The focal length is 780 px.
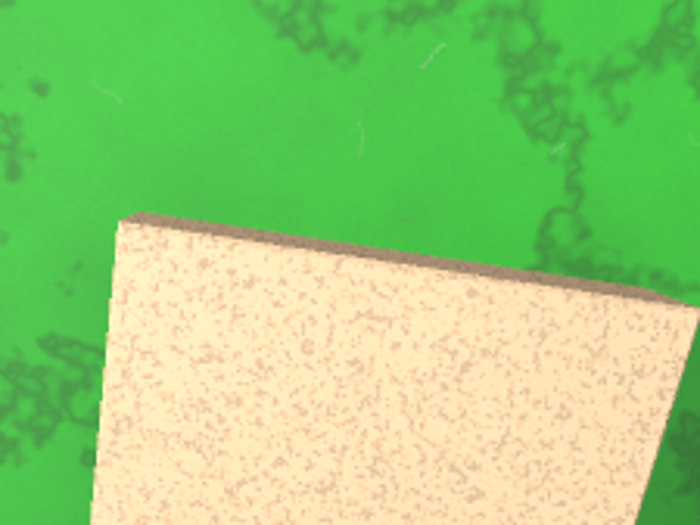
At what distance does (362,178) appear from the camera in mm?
141

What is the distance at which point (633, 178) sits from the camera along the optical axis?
14.6 centimetres

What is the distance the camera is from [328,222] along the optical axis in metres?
0.142

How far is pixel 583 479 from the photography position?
0.429ft

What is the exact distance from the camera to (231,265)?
0.120 m

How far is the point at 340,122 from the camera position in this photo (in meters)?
0.140

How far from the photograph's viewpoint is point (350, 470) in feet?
0.416
